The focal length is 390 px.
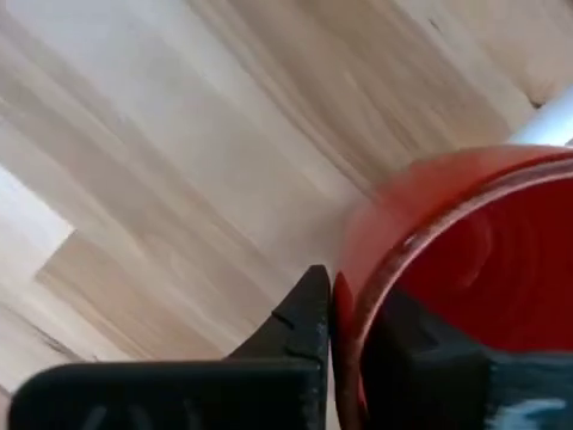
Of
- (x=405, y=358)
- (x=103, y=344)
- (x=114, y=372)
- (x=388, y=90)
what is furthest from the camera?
(x=103, y=344)

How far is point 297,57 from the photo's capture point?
15.9cm

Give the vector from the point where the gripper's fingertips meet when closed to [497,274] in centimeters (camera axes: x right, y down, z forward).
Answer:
(6.1, 0.2, 2.9)

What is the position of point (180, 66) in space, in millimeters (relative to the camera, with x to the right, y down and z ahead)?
(-43, -61, 161)

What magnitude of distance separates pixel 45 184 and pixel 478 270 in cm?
18.3

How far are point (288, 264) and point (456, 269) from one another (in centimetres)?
7.1

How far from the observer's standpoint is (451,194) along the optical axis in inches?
2.73

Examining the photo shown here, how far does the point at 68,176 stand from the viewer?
0.17m

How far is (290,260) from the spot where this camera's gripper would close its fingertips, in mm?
68

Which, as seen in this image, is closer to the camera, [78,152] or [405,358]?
[405,358]

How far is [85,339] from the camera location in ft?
0.61

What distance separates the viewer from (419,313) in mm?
74

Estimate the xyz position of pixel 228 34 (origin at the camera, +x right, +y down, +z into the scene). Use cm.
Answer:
(-2.3, -7.3, 15.8)

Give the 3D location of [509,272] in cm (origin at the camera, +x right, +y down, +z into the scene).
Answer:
(8.0, 2.1, 13.4)

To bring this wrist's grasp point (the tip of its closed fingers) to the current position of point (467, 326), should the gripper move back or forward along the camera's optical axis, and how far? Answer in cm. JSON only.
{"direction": "forward", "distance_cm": 2.7}

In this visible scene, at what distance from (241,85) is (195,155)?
3.6 centimetres

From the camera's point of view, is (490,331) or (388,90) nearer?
(490,331)

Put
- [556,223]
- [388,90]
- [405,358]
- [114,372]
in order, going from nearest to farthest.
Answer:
1. [114,372]
2. [405,358]
3. [556,223]
4. [388,90]

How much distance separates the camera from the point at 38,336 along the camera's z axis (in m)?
0.19

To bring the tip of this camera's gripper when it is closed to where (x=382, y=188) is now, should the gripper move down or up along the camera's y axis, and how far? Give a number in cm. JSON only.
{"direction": "up", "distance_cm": 3.1}

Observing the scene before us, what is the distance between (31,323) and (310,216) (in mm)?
141

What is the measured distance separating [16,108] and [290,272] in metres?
0.14

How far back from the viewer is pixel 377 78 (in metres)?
0.16

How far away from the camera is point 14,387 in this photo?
0.633ft

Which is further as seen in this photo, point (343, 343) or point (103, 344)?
point (103, 344)

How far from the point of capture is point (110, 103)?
165mm

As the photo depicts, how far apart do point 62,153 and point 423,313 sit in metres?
0.16
